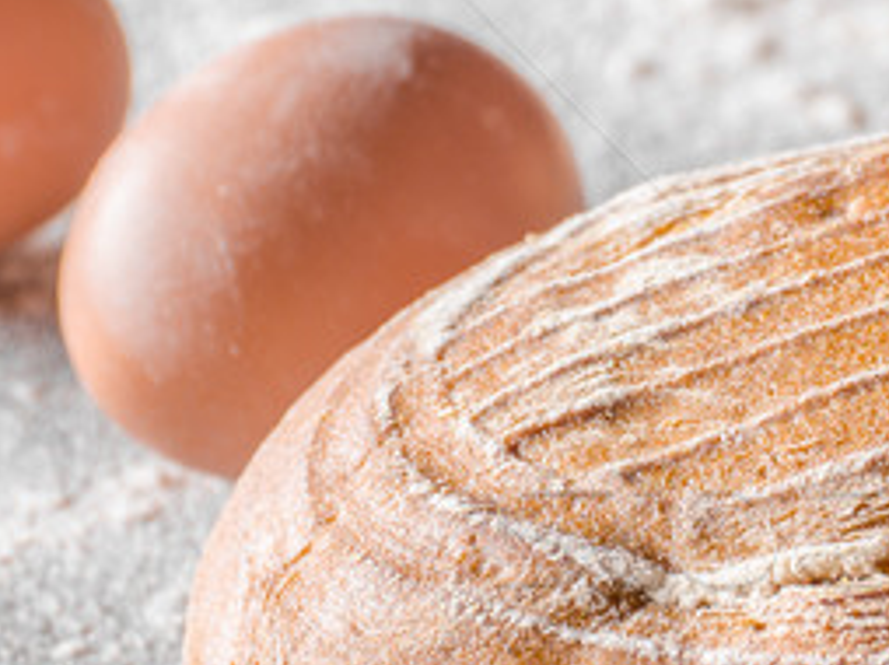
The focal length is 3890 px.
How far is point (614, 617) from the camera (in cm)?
31.3
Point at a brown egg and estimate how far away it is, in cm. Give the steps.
Location: (292, 222)
Endpoints: (78, 369), (512, 71)
Apparent size = sqrt((512 - 78)**2 + (369 - 71)**2) = 526 px
Physical size ~ 5.2 cm
Depth = focal length * physical size / apparent size = 3890 * 5.2 / 526 = 38.5 cm
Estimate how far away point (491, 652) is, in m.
0.313
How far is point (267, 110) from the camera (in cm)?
38.6
